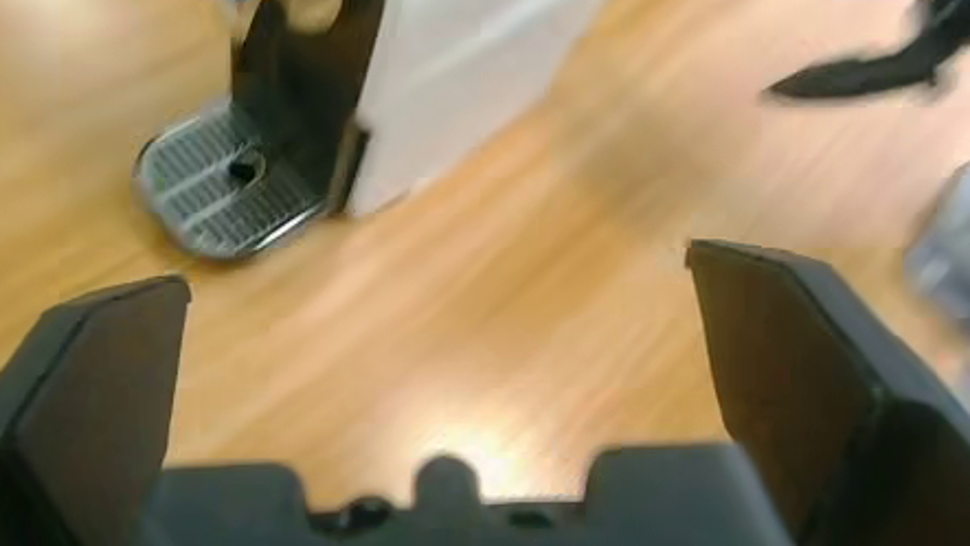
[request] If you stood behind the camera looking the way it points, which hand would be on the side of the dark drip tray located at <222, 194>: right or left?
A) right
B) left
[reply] B
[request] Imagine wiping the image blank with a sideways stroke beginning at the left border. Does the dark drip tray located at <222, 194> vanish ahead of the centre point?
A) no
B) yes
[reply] B
